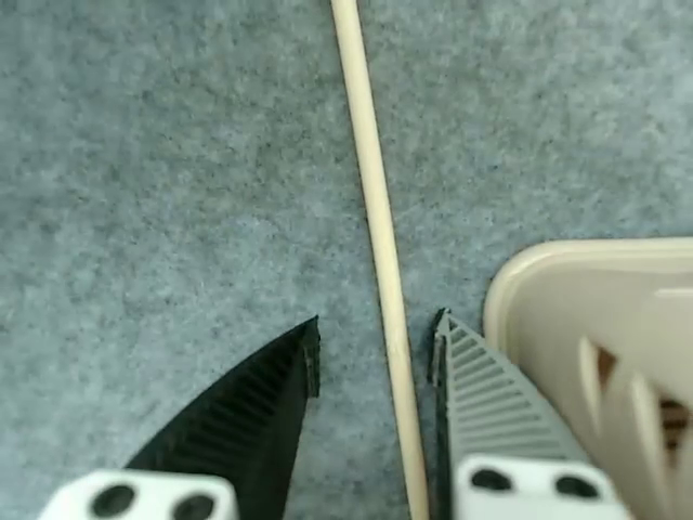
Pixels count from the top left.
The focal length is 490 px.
Looking at this photo, what's the depth of point x=220, y=30? A rough figure will do. Answer in a sentence.
=> From the look of it, point x=220, y=30 is 14 cm from the camera.
Camera-to-point x=302, y=336 range? A rough figure will do. Answer in a sentence.
=> The z-distance from the camera to point x=302, y=336 is 12 cm.
I'd like to know the distance between point x=221, y=82 and point x=572, y=60. A rough figure will do. Answer in a sentence.
=> distance from point x=221, y=82 to point x=572, y=60 is roughly 10 cm
